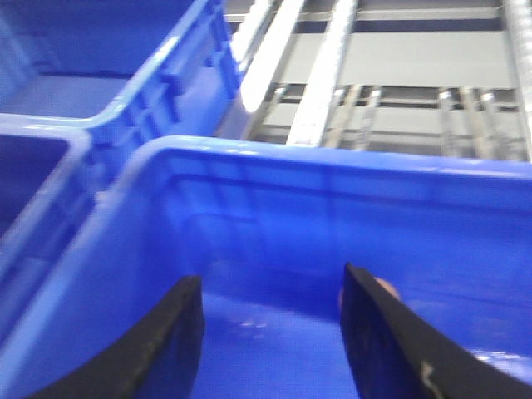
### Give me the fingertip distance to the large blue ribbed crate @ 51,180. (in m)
0.238 meters.

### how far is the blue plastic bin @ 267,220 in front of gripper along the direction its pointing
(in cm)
Looks like 20.7 centimeters.

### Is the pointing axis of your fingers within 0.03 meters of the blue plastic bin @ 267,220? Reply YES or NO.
NO

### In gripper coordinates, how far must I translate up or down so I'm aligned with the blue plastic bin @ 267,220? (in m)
The up/down offset of the blue plastic bin @ 267,220 from the tool axis, in the tool frame, is 0.070 meters down.

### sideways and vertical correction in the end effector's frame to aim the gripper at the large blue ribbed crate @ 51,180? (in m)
Move 0.153 meters to the left and 0.025 meters down.

